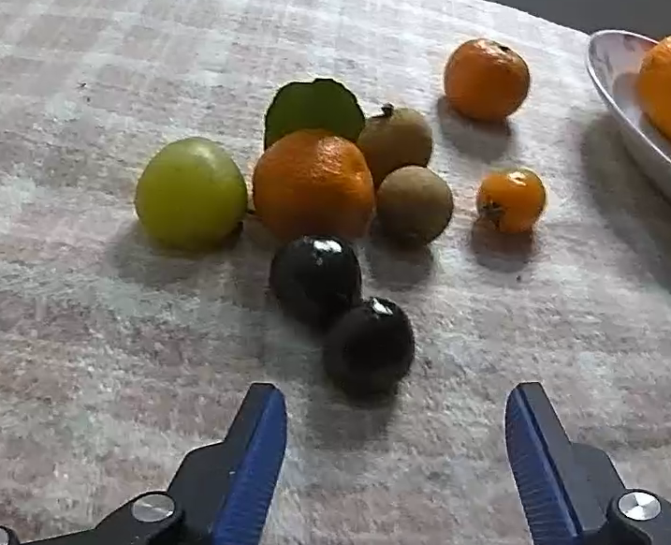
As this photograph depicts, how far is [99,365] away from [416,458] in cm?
8.4

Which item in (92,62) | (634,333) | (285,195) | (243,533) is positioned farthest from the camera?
(92,62)

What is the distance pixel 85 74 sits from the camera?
211 millimetres

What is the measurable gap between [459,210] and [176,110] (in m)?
0.114

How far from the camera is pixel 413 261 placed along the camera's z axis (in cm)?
18.4

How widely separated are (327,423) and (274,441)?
0.034m

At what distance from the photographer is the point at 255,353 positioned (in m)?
0.151

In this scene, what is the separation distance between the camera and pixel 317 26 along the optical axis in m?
0.271

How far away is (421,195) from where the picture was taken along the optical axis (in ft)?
0.582

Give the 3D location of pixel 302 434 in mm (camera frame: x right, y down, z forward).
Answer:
(-9, 40, 139)

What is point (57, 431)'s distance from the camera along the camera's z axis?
0.124 metres

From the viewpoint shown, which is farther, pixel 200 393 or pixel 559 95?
pixel 559 95

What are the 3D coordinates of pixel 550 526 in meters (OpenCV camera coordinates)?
(0.033, 0.040, 0.079)

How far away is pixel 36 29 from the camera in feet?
0.734

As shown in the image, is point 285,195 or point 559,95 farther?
point 559,95

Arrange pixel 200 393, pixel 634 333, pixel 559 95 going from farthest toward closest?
pixel 559 95
pixel 634 333
pixel 200 393

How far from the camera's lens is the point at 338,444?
13.9cm

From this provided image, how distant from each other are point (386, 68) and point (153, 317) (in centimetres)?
17.1

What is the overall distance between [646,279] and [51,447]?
0.699 ft

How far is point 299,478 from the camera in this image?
132 mm

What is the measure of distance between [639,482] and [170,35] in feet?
0.841

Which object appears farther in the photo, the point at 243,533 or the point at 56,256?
the point at 56,256

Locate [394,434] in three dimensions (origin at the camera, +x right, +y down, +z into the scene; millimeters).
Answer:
(15, 42, 144)
